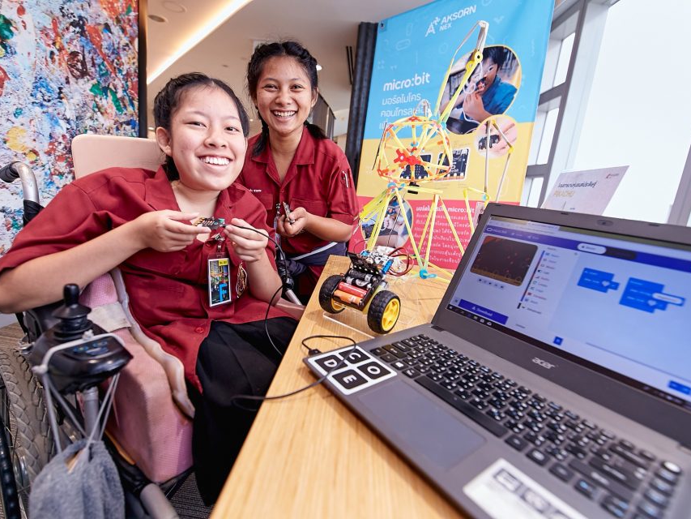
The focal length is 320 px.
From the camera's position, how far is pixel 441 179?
1.14m

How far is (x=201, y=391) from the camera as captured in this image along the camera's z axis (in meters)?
0.61

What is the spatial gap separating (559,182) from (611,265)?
0.59m

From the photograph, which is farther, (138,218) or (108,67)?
(108,67)

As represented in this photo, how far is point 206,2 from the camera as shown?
316 cm

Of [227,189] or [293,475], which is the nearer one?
[293,475]

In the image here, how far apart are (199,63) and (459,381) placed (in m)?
5.81

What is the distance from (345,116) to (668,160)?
641 centimetres

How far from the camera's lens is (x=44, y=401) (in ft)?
2.04

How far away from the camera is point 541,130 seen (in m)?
2.70

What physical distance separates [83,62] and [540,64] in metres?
2.94

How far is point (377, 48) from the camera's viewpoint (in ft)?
9.55

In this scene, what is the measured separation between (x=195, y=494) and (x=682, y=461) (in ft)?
4.15

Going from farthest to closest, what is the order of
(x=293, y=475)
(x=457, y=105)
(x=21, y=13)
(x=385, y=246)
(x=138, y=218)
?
(x=457, y=105)
(x=21, y=13)
(x=385, y=246)
(x=138, y=218)
(x=293, y=475)

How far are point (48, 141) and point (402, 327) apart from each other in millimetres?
2378

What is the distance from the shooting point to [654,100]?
177 cm

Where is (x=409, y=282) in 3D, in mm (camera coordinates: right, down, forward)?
(209, 76, 1083)

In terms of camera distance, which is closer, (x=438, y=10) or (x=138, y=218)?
(x=138, y=218)

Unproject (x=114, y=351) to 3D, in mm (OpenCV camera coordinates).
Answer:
(-287, 114, 391)

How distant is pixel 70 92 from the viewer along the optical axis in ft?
6.48

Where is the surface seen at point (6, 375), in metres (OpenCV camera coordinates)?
(-0.68, 0.23, 0.63)

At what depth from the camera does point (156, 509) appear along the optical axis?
0.47m

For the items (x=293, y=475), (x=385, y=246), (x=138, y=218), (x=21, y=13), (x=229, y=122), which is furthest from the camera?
(x=21, y=13)
